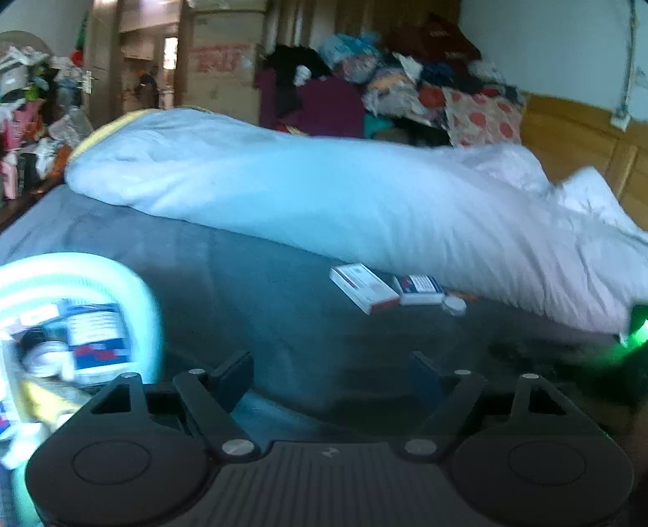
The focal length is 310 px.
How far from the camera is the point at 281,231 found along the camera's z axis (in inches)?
21.72

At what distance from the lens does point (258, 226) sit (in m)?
0.559

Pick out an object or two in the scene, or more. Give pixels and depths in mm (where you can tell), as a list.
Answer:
- small white round cap [452,304]: 452 mm
- rolled white-blue duvet [349,199]: 527 mm
- red-and-white box [363,288]: 449 mm
- blue-and-white pack [97,338]
- dark grey bedsheet [252,283]: 453 mm
- light blue basket [135,292]: 236 mm

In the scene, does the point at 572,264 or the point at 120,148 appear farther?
the point at 120,148

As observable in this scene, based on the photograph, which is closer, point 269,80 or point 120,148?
point 120,148

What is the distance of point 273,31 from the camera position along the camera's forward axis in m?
1.529

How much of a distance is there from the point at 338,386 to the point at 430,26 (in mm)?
2050

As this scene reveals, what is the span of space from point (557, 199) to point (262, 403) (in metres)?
0.892

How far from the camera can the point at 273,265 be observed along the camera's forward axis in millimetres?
502

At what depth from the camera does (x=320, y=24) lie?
1.588 m

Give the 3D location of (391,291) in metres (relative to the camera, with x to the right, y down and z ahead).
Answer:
(0.098, 0.041, 0.448)

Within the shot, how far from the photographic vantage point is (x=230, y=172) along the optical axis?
555 millimetres

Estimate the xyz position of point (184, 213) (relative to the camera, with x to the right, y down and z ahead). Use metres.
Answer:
(-0.281, -0.102, 0.581)

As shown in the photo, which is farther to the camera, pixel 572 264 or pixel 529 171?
pixel 529 171

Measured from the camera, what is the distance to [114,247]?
488mm

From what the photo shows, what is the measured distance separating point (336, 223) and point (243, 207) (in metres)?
0.174

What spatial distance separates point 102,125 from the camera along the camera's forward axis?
1791mm

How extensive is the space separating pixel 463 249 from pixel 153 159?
733 mm
